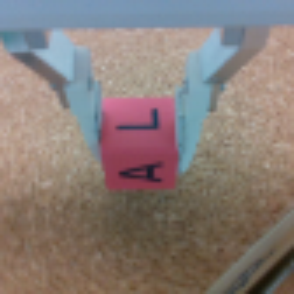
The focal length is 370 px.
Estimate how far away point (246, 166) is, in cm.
22.9
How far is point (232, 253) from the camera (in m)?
0.197
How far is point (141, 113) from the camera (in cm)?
17.9
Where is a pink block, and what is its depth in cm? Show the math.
Position in the image: (138, 148)
Opposite edges: (103, 143), (173, 143)
Apparent size = 173 - 103 = 70 px
Actual size: about 3.2 cm
Distance = focal length * actual size / apparent size = 370 * 3.2 / 70 = 16.9 cm
